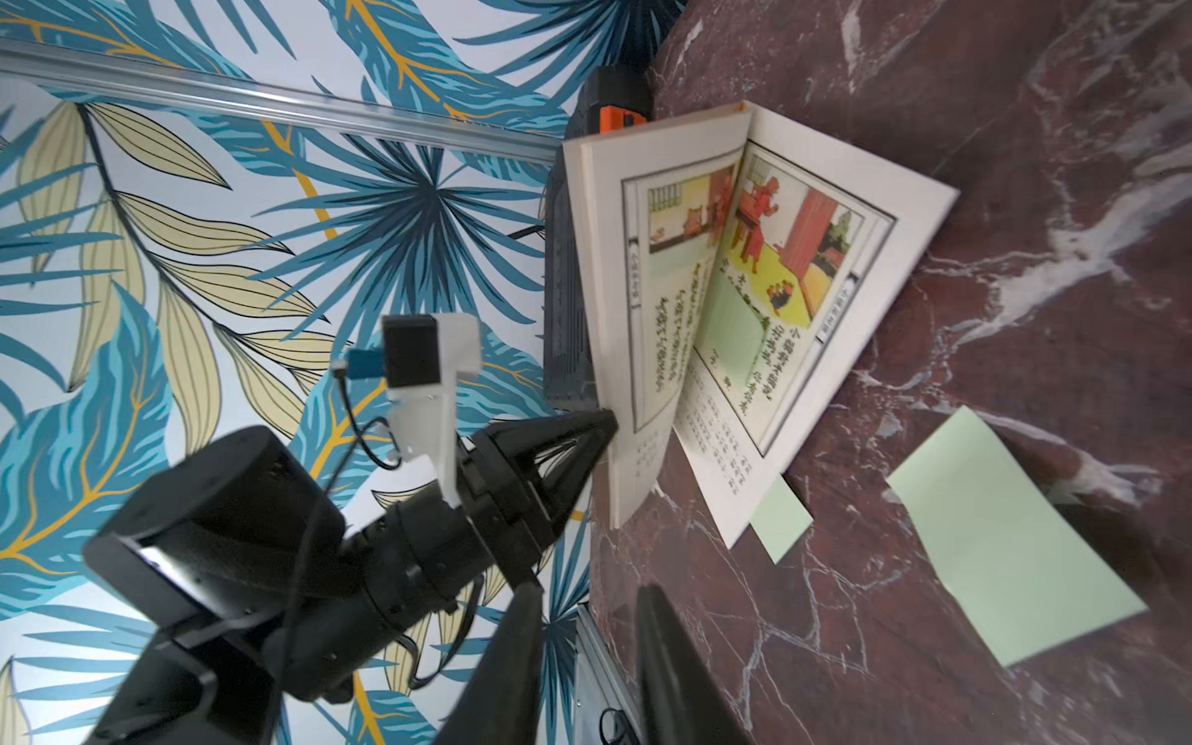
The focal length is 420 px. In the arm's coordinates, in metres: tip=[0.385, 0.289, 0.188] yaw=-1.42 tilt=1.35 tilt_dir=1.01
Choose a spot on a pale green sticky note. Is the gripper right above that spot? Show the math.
Pale green sticky note: at (1037, 591)
Where the gripper would land: (1084, 563)
Gap right in the image ~ -0.015 m
Gap up in the image ~ -0.012 m
Image right, in the arm's axes = (cos(yaw), sin(yaw)) = (cos(-1.42), sin(-1.42)) = (0.150, -0.989)
Image up, in the arm's axes = (-sin(yaw), cos(yaw)) = (0.989, 0.150)
Move = gap right * image right + gap up * image up = -0.015 * (0.150, -0.989) + (-0.012) * (0.989, 0.150) = (-0.014, 0.013) m
Goal = tip + move = (0.385, 0.289) + (-0.014, 0.013) = (0.371, 0.302) m
Distance to move = sqrt((-0.014)**2 + 0.013**2) = 0.019 m
Lined up (within 0.02 m)? 0.019 < 0.02, so yes
